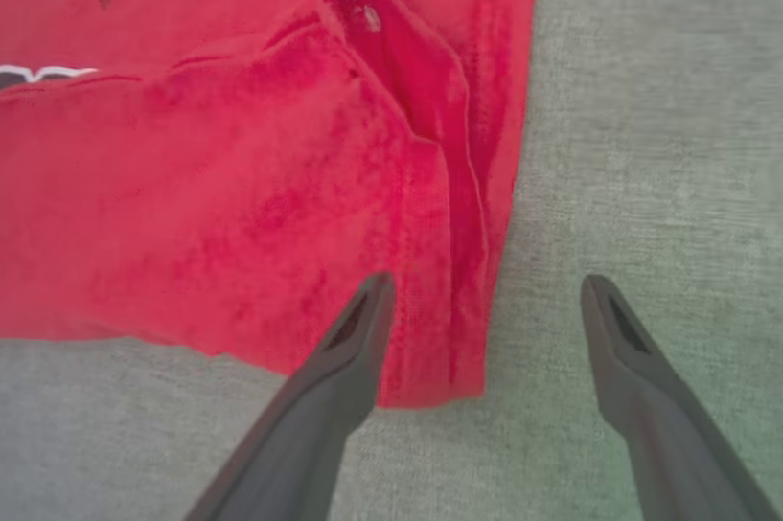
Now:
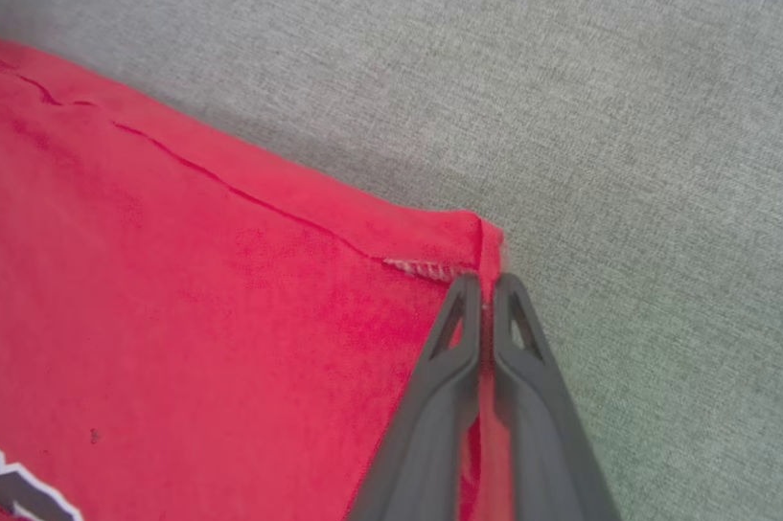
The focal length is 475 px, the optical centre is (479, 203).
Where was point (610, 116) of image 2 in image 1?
out of view
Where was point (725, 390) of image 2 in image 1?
out of view
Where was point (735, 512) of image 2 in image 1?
[652, 46]
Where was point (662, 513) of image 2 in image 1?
[583, 75]
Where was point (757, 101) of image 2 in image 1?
out of view
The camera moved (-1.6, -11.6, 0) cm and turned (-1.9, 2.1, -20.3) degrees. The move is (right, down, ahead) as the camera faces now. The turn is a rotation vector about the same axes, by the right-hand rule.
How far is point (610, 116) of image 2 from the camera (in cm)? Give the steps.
Same point in image 1: out of view, so can't triangulate
Estimated depth: about 15.6 cm
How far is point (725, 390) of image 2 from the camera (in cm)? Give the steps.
Same point in image 1: out of view, so can't triangulate
Estimated depth: about 13.6 cm
